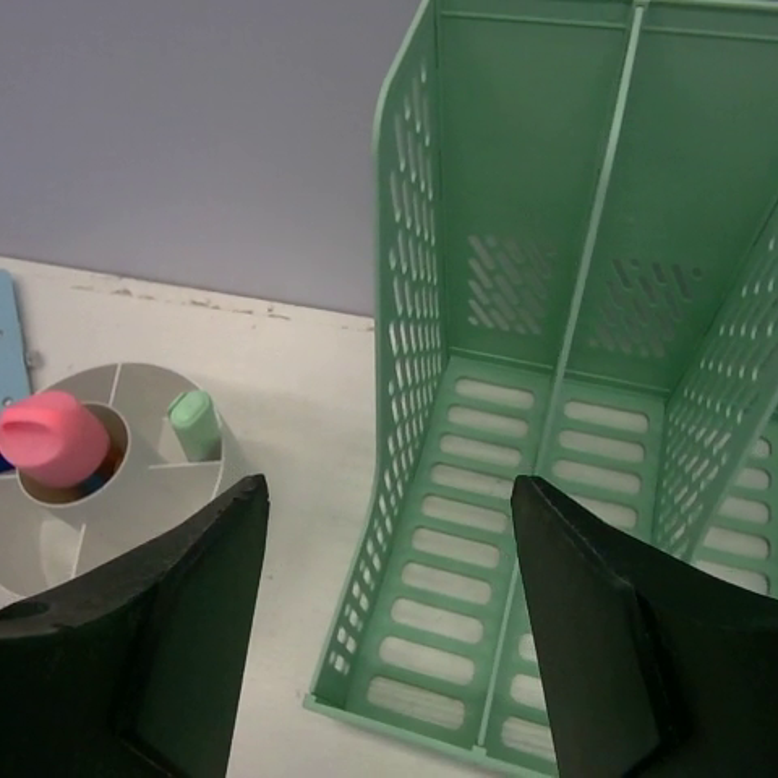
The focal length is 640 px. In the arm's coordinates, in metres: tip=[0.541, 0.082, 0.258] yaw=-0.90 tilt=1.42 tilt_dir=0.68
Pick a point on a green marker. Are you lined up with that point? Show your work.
Green marker: at (192, 414)
Where the gripper would land if lowered straight down: (433, 682)
Offset right in the image: about -0.109 m
Offset up in the image: about 0.103 m
Image right, in the arm's axes = (cos(yaw), sin(yaw)) = (cos(-0.90), sin(-0.90)) = (0.622, -0.783)
Image up, in the arm's axes = (-sin(yaw), cos(yaw)) = (0.783, 0.622)
Move = offset right * image right + offset up * image up = -0.109 * (0.622, -0.783) + 0.103 * (0.783, 0.622) = (0.013, 0.149) m
New position = tip + move = (0.541, 0.082) + (0.013, 0.149) = (0.554, 0.231) m
Length of the move = sqrt(0.013^2 + 0.149^2) = 0.150 m
Lined up (within 0.02 m)? 0.150 >= 0.02, so no
